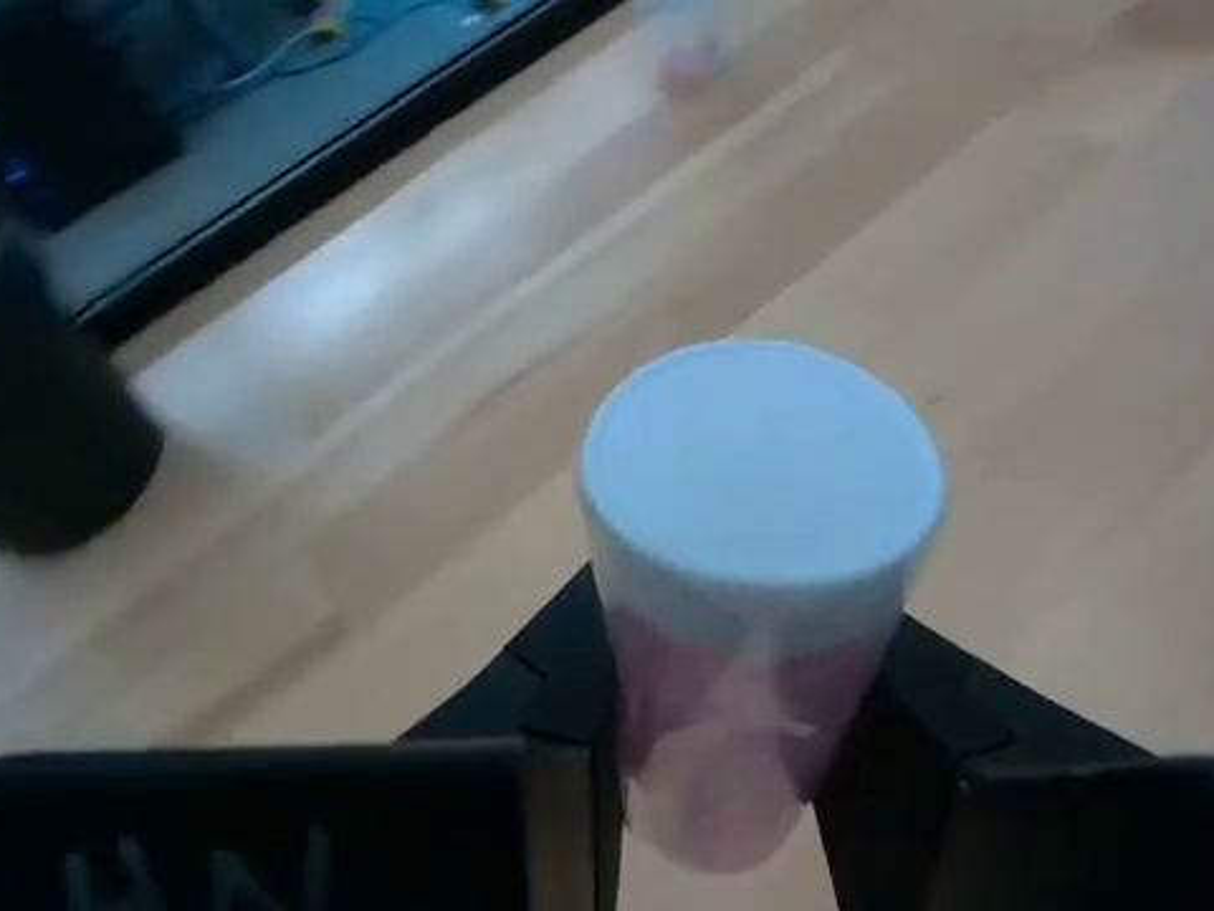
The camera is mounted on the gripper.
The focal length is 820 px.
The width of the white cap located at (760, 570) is 2.6 centimeters.
